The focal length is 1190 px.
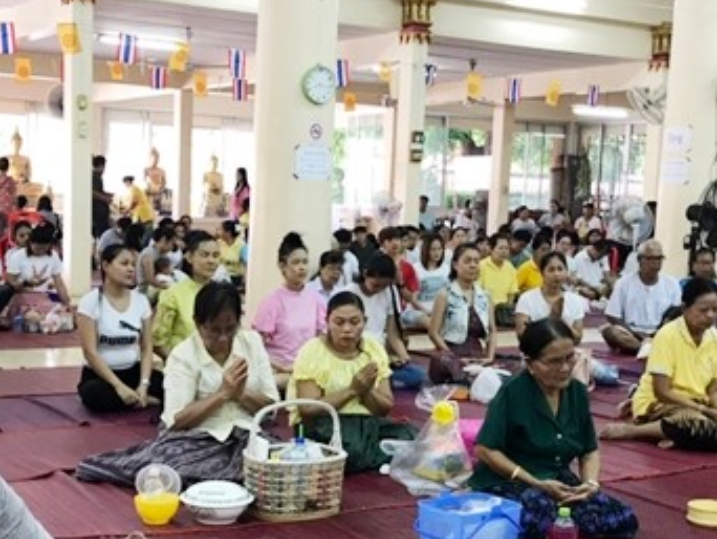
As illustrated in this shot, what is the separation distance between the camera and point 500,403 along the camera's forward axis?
4.27 meters

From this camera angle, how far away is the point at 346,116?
23807mm

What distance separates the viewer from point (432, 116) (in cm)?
2224

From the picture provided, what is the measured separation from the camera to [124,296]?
624cm

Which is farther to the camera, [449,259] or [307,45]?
[449,259]

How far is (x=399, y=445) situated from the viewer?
17.2ft

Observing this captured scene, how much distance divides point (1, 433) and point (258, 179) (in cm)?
260

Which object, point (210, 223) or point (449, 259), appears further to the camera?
point (210, 223)

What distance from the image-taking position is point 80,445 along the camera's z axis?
548cm

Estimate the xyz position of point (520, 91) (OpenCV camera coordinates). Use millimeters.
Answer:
(2377, -2609, 18042)

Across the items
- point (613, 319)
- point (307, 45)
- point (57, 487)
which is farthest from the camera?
point (613, 319)

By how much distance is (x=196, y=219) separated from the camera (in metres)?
19.6

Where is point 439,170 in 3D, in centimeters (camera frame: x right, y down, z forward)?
(151, -185, 2299)

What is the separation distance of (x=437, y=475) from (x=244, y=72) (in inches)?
481

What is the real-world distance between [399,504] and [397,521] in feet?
0.80

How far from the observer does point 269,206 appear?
7.49m

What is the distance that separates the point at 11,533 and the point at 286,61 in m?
5.58

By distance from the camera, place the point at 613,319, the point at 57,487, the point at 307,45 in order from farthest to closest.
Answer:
1. the point at 613,319
2. the point at 307,45
3. the point at 57,487

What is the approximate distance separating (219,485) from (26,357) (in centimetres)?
430

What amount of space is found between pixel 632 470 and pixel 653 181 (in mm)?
10587

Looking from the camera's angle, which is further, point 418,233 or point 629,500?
point 418,233

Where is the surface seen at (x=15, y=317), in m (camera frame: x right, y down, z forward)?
(-2.90, 0.40, 9.93)

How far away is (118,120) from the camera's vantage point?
2151 cm
